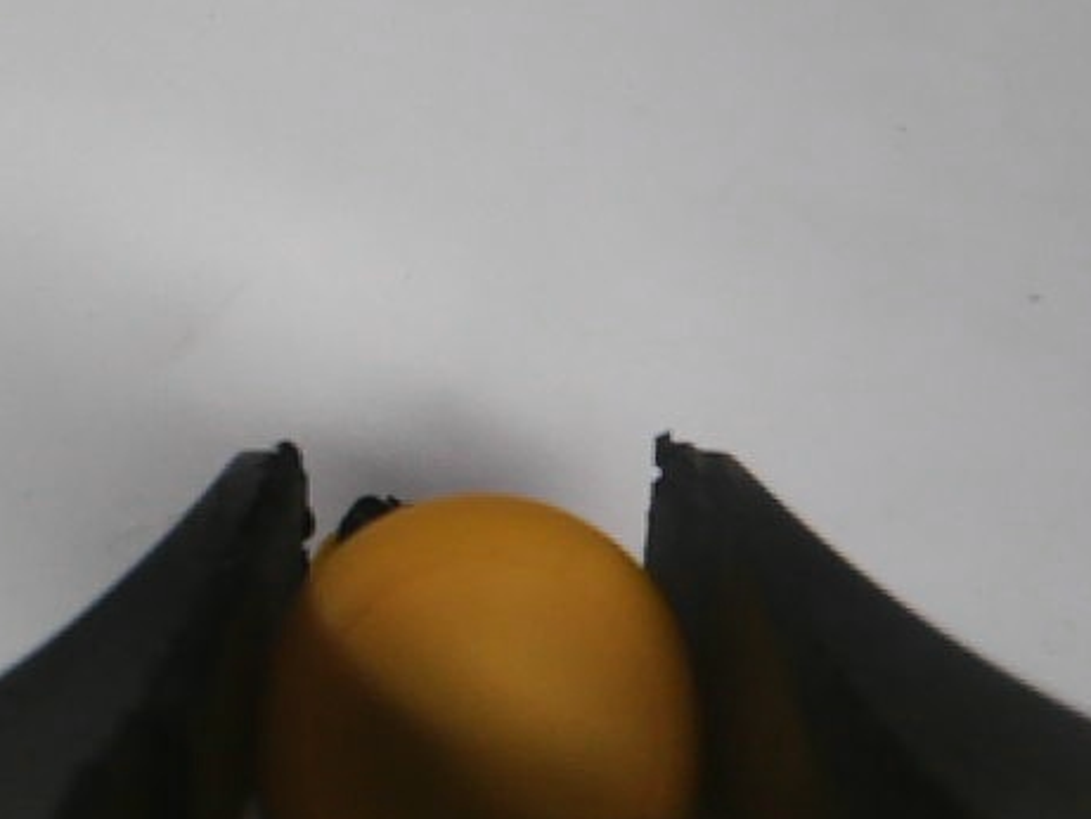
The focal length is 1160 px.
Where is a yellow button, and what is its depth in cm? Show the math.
Location: (483, 685)
Edges: (273, 689), (689, 689)
Span in the image = 689 - 273 = 416 px
Physical span ≈ 3.8 cm
Distance from the camera = focal length * physical span / span in the image = 1160 * 3.8 / 416 = 10.6 cm
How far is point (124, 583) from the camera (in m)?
0.093
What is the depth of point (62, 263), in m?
0.185
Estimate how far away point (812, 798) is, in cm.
8.1
